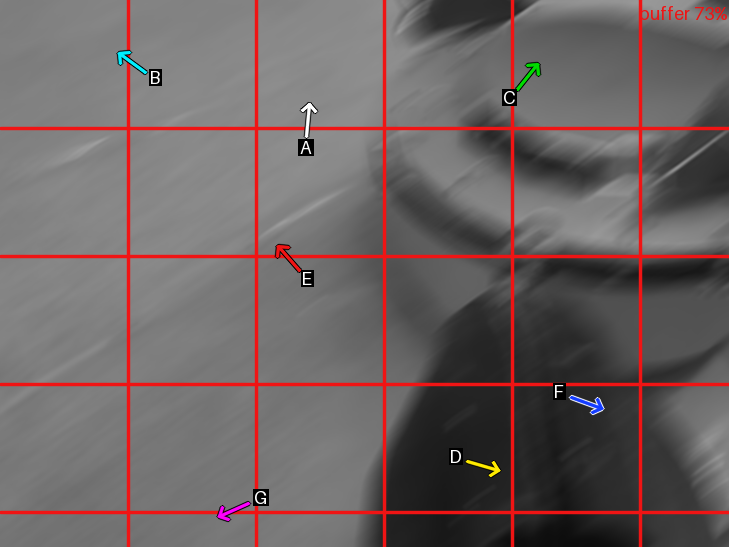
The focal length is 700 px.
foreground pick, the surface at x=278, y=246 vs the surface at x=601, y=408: the surface at x=601, y=408
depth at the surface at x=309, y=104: 8.6 inches
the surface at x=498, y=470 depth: 2.4 inches
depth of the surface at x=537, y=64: 5.5 inches
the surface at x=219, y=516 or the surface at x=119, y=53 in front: the surface at x=219, y=516
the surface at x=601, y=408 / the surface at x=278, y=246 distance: 4.7 inches
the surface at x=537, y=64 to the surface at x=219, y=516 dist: 4.1 inches
